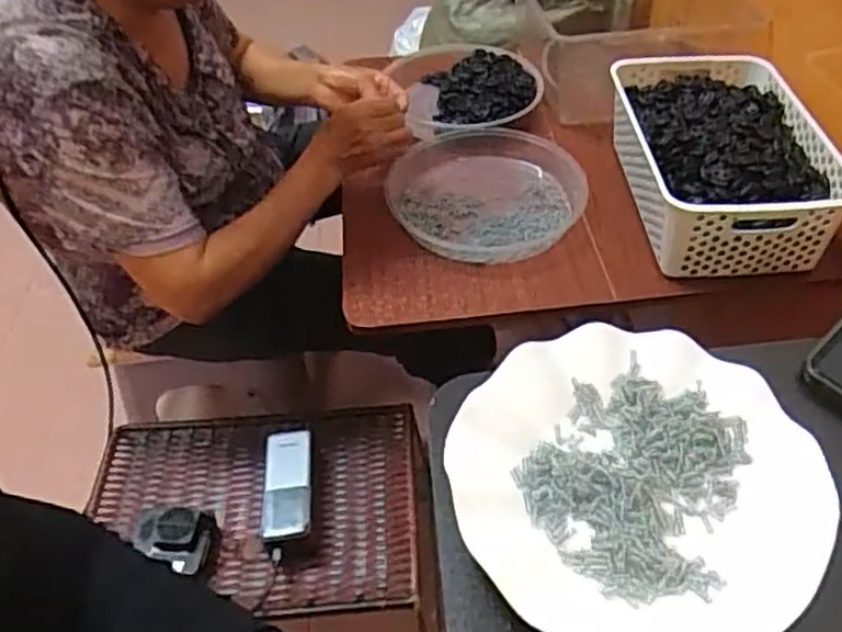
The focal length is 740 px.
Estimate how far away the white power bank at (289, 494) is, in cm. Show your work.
Edges: (286, 431), (286, 542)
Real size: about 12.3 cm
Size in the image = 542 - 431 = 111 px
Depth = focal length * real size / size in the image = 740 * 12.3 / 111 = 82.0 cm
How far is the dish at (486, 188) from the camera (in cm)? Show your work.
Edges: (384, 196), (588, 196)
Real size: about 24.8 cm
Size in the image = 588 - 384 = 204 px
Depth = focal length * real size / size in the image = 740 * 24.8 / 204 = 90.0 cm
